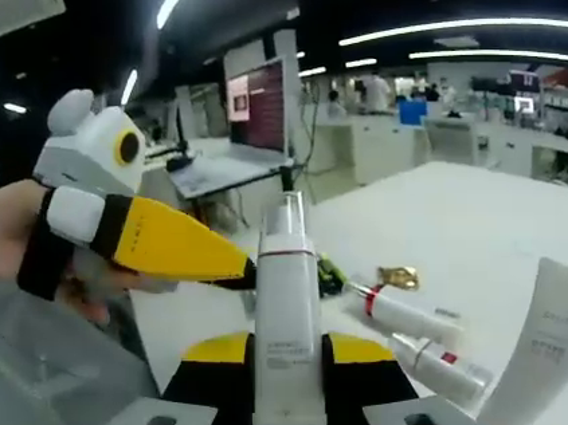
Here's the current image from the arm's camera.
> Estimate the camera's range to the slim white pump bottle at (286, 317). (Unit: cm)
11.0
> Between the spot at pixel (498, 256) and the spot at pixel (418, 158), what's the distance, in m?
2.227
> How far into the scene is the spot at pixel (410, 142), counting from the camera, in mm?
2394
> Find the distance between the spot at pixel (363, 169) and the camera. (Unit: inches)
118.7
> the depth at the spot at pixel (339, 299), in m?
0.386
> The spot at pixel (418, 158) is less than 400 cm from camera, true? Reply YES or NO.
YES
